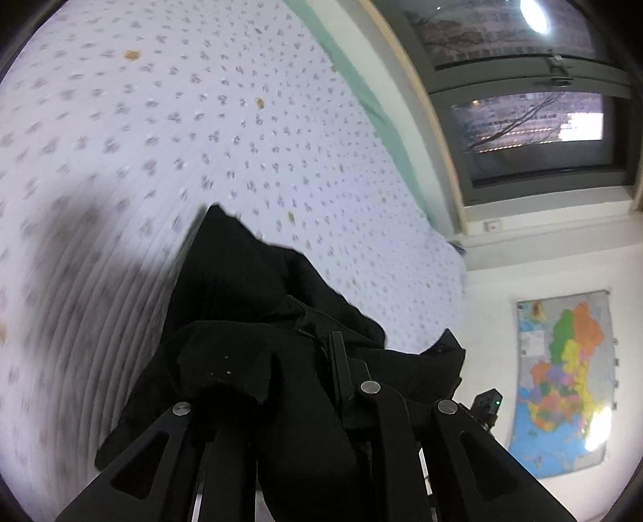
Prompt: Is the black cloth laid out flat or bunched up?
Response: The black cloth is bunched up and crumpled.

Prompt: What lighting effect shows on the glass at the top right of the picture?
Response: Bright reflections or glare

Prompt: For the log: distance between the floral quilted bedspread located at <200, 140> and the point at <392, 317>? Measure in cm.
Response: approximately 60.9 centimetres

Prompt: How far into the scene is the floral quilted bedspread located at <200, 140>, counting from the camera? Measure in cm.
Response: approximately 24.6 centimetres

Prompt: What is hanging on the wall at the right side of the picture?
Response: A colorful map

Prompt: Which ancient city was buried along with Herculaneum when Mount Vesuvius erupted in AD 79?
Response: Pompeii

